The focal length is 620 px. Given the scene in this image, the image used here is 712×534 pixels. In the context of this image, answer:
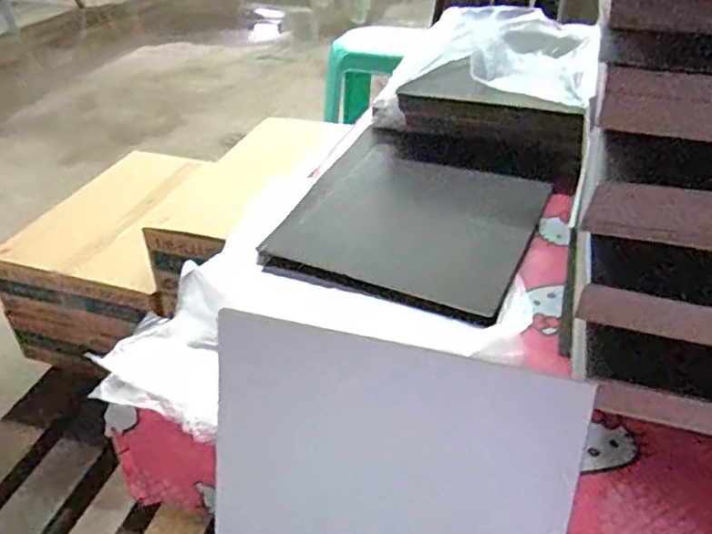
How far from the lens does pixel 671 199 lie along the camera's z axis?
38.4 centimetres

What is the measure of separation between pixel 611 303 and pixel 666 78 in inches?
5.79

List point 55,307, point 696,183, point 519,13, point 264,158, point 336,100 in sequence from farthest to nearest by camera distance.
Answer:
point 336,100 > point 264,158 > point 55,307 > point 519,13 > point 696,183

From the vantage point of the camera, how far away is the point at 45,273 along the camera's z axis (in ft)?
4.02

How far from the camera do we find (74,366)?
136.0 cm

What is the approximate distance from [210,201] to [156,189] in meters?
0.14

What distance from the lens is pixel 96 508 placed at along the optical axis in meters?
1.09

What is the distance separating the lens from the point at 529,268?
2.171 feet

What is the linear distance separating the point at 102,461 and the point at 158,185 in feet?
2.11

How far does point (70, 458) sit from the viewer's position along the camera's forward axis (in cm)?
118.0

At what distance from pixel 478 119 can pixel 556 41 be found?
22.9cm

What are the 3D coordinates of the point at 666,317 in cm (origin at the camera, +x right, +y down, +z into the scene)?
(20.5, 3.3, 41.0)

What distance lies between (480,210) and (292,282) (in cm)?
25.4

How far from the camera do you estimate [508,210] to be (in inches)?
29.56

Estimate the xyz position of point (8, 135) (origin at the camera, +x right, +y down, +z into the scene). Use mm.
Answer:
(-1412, -536, 2530)

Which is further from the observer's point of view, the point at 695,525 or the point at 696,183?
the point at 695,525

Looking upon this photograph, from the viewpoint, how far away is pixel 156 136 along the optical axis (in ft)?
8.89

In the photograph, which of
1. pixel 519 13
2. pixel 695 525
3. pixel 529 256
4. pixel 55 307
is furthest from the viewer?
pixel 55 307

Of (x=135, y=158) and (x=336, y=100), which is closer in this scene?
(x=135, y=158)

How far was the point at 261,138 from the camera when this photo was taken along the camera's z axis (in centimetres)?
143.5

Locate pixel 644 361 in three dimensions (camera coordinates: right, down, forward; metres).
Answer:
(0.199, 0.065, 0.430)

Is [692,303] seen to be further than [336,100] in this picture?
No

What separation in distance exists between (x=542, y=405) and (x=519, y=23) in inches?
29.24
